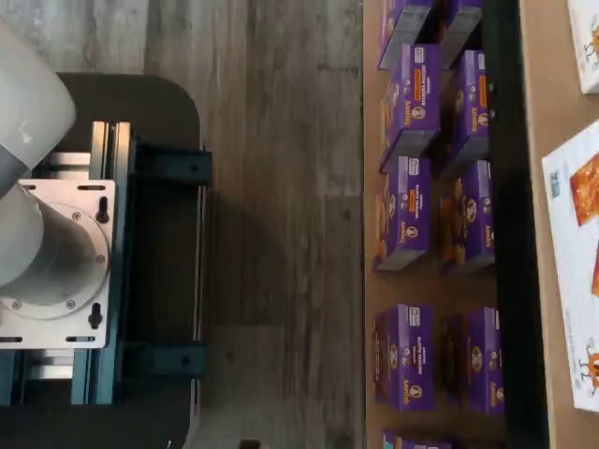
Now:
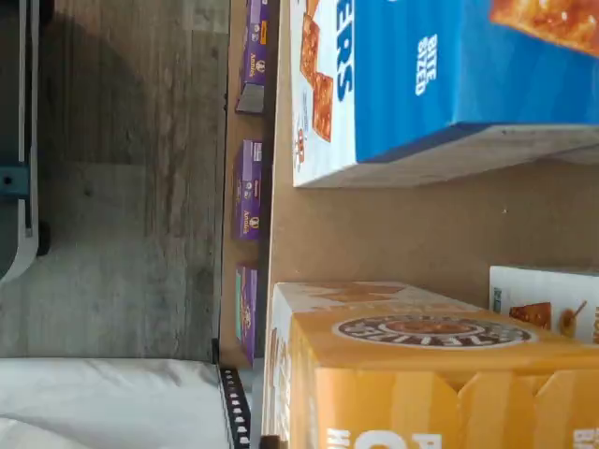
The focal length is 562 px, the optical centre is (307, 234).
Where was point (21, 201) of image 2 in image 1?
[193, 380]
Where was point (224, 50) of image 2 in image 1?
[356, 211]
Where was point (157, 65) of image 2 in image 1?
[294, 229]
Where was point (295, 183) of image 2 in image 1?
[578, 405]
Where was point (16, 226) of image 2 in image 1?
[188, 406]
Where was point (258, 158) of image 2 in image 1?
[415, 323]
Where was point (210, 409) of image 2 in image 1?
out of view
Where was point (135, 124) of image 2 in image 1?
[274, 286]
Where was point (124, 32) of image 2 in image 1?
[263, 202]
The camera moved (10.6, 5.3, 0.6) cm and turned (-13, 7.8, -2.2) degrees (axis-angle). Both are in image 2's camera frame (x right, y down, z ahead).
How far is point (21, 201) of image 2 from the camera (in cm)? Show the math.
Same point in image 1: (193, 380)
Lens distortion: small
Corrected for the turn = (193, 380) rotated by (13, -7.8, 2.2) degrees = (112, 246)
Shift in x = 112 − 21 = 91 px
Pixels from centre = 112 − 307 = -195 px
Depth = (focal length × move right − pixels from centre × move ahead) ÷ shift = (562 × 10.6 − (-195) × 0.6) ÷ 91 = (5957.2 − (-117)) ÷ 91 = 6074.2 ÷ 91 = 66.7 cm
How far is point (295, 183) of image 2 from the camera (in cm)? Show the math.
Same point in image 1: (578, 405)
Lens distortion: small
Corrected for the turn = (578, 405) rotated by (13, -7.8, 2.2) degrees = (476, 275)
Shift in x = 476 − 295 = 181 px
Pixels from centre = 476 − 307 = 169 px
Depth = (focal length × move right − pixels from centre × move ahead) ÷ shift = (562 × 10.6 − 169 × 0.6) ÷ 181 = (5957.2 − 101.4) ÷ 181 = 5855.8 ÷ 181 = 32.4 cm
